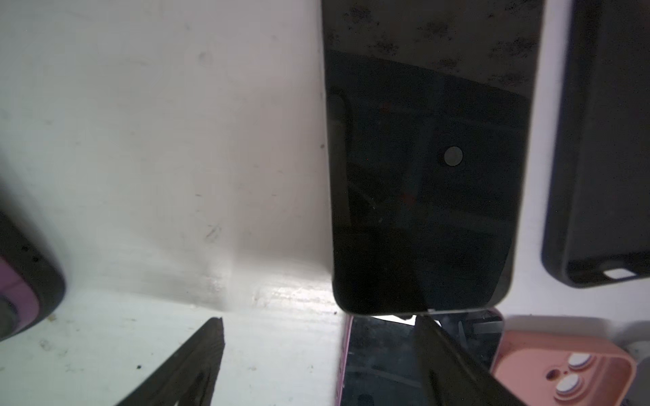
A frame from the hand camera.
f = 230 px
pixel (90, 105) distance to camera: 0.082 m
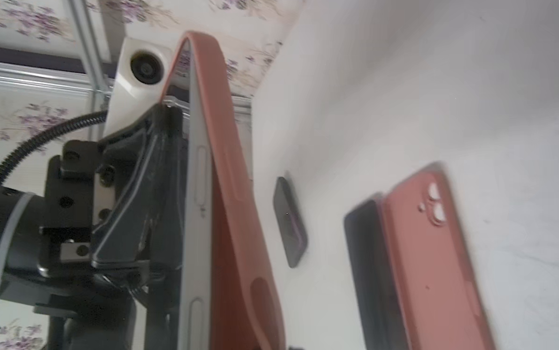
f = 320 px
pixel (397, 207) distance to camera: 0.314 m
